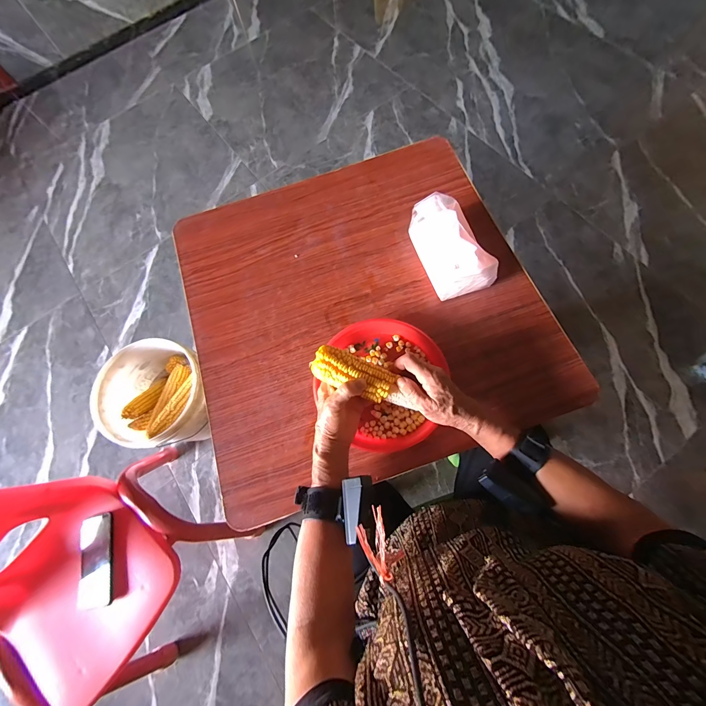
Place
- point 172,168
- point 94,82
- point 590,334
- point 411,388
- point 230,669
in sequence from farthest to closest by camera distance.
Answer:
point 94,82 > point 172,168 > point 590,334 > point 230,669 > point 411,388

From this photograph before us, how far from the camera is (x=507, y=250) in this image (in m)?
0.56

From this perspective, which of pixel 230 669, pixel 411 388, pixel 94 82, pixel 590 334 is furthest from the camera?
pixel 94 82

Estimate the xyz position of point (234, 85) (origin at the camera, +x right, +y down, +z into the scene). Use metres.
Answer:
(-0.573, -1.297, 1.492)

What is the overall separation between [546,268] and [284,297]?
1.03 meters

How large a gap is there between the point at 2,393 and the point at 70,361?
203 millimetres

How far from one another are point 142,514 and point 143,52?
229.2cm

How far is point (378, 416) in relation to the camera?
470 mm

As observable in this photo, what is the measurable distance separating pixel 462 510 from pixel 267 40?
7.480ft

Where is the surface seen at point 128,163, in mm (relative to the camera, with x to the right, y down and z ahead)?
(-994, -840, 1366)

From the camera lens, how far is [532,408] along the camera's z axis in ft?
1.55

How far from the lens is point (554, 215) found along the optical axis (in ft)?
3.97

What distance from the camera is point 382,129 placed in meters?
1.37

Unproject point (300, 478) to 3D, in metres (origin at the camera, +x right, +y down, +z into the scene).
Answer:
(-0.077, 0.185, 0.453)

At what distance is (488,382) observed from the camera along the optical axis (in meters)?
0.48

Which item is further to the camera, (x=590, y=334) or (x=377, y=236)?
(x=590, y=334)

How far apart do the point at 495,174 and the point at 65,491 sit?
1641 mm

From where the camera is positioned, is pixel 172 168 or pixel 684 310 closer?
pixel 684 310

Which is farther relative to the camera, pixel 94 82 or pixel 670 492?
pixel 94 82

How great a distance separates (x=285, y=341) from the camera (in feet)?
1.75

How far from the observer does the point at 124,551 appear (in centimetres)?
58.6

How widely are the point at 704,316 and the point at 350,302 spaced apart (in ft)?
4.52

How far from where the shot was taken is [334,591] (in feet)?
1.04
